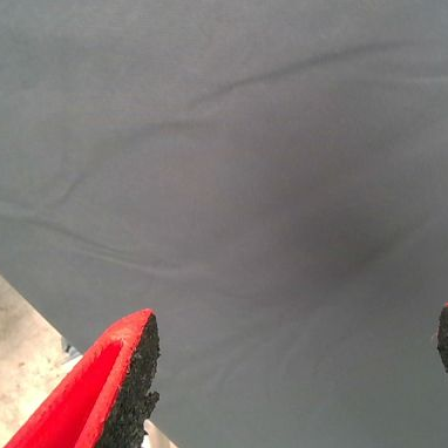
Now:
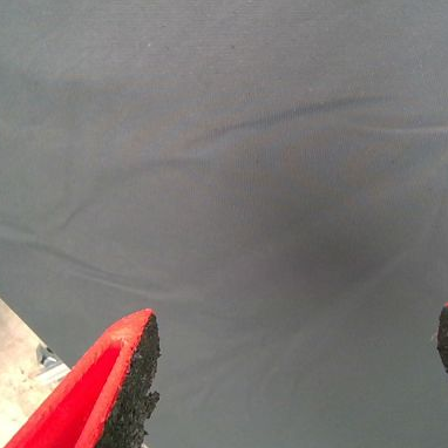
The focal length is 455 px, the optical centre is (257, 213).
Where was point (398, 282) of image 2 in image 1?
[426, 252]
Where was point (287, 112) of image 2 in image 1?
[299, 62]
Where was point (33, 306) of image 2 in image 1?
[37, 286]
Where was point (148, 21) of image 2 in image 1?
out of view
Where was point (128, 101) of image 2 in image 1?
[124, 58]
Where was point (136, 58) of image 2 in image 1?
[131, 8]
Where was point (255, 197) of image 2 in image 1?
[266, 161]
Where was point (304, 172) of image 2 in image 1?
[319, 132]
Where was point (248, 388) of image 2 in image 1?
[265, 371]
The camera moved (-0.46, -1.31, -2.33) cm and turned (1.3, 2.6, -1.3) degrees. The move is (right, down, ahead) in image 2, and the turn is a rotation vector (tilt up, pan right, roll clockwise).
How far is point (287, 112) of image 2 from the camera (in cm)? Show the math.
Match in image 1: (299, 62)
Lens distortion: small
Corrected for the turn = (299, 62) rotated by (-1.3, -2.6, 1.3) degrees = (281, 75)
Shift in y = 75 − 112 = -37 px
Pixels from centre = 75 − 213 = -138 px
Depth = (focal length × move down − pixels from centre × move ahead) / shift = (455 × (-1.31) − (-138) × (-2.33)) / (-37) = (-596.05 − 321.54) / (-37) = -917.59 / (-37) = 24.8 cm
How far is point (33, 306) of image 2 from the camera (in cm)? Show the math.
Match in image 1: (37, 286)
Lens distortion: small
Corrected for the turn = (37, 286) rotated by (-1.3, -2.6, 1.3) degrees = (8, 293)
Shift in x = 8 − 33 = -25 px
Pixels from centre = 8 − 257 = -249 px
Depth = (focal length × move right − pixels from centre × move ahead) / shift = (455 × (-0.46) − (-249) × (-2.33)) / (-25) = (-209.3 − 580.17) / (-25) = -789.47 / (-25) = 31.6 cm
